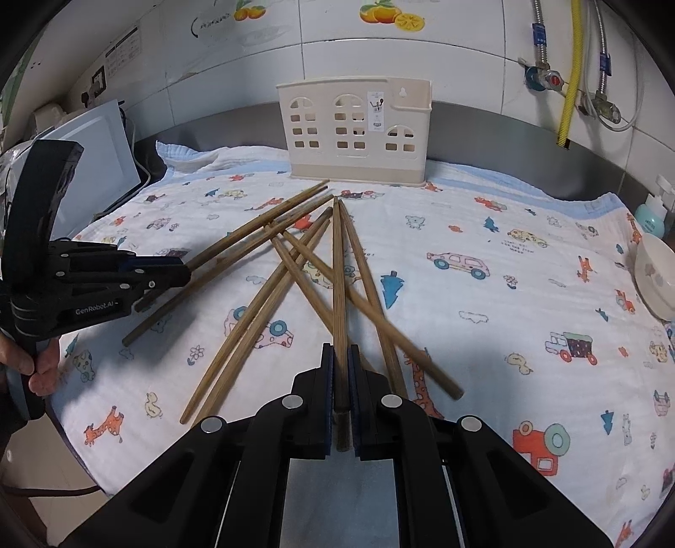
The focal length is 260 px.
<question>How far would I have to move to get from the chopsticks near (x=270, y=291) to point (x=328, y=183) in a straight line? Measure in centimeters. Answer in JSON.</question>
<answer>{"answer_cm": 20.0}</answer>
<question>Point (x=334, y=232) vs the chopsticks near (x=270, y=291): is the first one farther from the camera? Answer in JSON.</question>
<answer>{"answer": true}</answer>
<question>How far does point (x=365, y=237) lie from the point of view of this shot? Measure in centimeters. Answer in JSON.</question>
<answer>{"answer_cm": 23.1}</answer>
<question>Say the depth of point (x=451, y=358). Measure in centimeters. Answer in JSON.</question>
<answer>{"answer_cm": 14.3}</answer>
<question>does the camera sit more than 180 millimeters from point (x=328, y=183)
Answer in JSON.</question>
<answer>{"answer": true}</answer>
